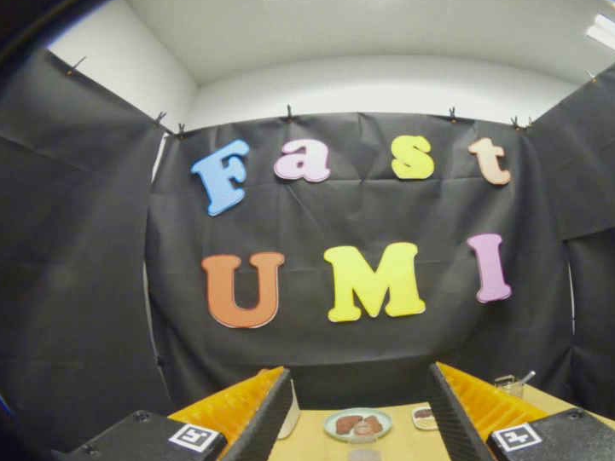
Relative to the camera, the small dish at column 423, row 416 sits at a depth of 60.1 cm.
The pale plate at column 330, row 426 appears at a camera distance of 61.4 cm.
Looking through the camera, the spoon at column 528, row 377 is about 46.2 cm away.
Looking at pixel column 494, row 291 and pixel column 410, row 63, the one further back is pixel column 410, row 63.
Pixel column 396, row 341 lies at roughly 84.7 cm from the camera.
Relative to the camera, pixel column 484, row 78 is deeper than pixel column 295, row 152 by 37.9 cm.
